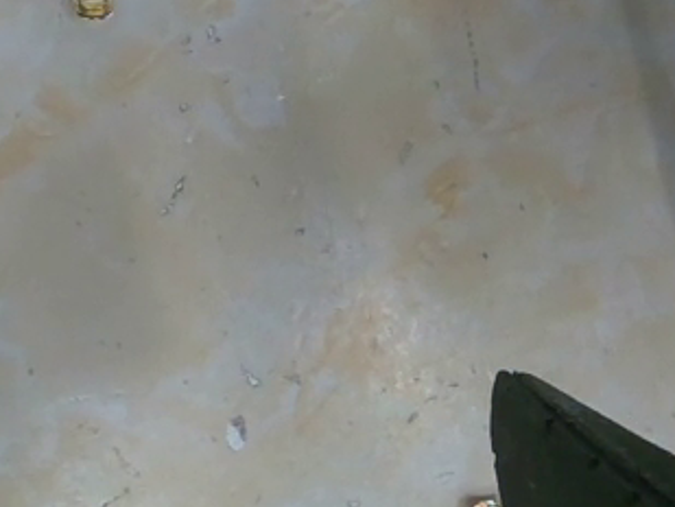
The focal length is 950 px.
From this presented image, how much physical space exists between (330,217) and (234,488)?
7.5 centimetres

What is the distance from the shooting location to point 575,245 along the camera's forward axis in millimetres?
272

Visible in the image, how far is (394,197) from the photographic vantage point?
0.253 m

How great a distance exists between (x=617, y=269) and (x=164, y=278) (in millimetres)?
129

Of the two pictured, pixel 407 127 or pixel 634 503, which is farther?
pixel 407 127

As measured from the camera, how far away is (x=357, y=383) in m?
0.255

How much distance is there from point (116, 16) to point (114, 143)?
0.030 m

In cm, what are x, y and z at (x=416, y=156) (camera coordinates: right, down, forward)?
(1.9, -2.5, 25.3)

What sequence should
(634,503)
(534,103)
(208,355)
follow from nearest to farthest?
1. (634,503)
2. (208,355)
3. (534,103)

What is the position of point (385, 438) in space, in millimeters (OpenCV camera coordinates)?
(12, 50, 259)

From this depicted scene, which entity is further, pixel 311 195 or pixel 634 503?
pixel 311 195

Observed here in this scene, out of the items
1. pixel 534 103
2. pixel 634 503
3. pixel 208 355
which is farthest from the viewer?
pixel 534 103

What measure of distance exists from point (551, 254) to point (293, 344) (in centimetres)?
7.7

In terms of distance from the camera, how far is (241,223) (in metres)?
0.240

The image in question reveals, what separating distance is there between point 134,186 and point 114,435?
0.063 metres

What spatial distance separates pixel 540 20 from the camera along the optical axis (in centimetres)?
26.1

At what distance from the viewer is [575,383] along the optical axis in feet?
0.909

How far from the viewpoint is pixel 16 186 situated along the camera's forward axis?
0.220 metres

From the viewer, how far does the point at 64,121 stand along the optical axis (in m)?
0.222

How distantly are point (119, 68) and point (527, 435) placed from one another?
13.9 centimetres

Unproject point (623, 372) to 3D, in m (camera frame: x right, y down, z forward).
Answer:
(0.080, 0.034, 0.282)

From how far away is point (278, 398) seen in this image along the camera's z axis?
24.8cm
